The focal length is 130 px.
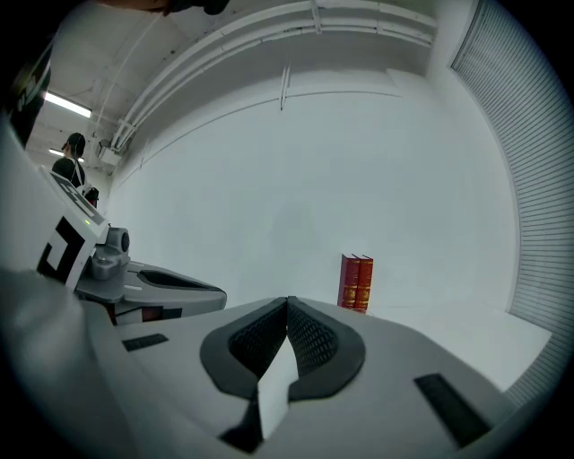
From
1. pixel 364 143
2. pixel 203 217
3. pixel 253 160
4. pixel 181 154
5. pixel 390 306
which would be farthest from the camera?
pixel 181 154

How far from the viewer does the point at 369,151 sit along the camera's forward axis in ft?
1.98

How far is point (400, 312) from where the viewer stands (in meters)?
0.51

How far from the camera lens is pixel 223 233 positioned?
0.80m

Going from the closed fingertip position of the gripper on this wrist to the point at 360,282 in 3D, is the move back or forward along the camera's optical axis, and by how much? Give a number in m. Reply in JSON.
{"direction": "forward", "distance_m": 0.332}

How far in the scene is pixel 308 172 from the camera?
0.69 m

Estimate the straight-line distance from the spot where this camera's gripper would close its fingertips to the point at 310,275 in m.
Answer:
0.58

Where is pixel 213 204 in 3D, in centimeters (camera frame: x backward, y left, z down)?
(-84.3, 50.3, -17.1)

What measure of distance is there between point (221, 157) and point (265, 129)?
1.195 ft

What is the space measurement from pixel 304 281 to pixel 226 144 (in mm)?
1066

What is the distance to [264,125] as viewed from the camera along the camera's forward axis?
79.0 centimetres

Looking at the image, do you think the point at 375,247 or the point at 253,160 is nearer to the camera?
the point at 375,247

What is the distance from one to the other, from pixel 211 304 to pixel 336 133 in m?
0.91

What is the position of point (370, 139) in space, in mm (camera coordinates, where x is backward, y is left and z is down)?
(-605, -466, -507)

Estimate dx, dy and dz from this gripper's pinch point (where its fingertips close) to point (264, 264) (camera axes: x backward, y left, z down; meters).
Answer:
(-0.609, 0.119, 0.131)

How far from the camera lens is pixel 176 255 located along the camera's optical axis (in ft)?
3.06

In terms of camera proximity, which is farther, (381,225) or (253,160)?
(253,160)

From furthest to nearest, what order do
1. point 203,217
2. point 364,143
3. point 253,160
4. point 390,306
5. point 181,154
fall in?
point 181,154 → point 203,217 → point 253,160 → point 364,143 → point 390,306

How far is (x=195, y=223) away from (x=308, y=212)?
31.75 inches

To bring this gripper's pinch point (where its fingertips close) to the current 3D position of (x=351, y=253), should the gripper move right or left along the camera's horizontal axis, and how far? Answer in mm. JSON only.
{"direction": "right", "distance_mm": 309}

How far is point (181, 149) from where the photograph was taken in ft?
3.43

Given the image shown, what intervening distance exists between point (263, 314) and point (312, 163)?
75.1 cm

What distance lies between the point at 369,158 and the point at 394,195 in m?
0.23

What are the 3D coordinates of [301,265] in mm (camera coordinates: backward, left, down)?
(-663, -72, 179)

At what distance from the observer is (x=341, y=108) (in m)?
0.66

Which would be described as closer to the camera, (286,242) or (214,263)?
(286,242)

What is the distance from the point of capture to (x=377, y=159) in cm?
59.3
